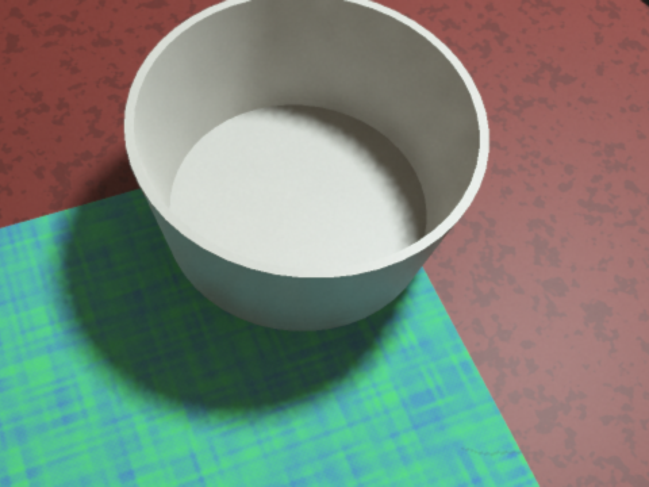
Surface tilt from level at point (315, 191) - 0°
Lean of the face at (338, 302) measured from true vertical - 10°
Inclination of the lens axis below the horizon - 58°
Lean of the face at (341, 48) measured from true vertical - 10°
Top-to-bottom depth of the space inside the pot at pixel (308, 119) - 4.2cm
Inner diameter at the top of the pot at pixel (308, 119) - 9.5cm
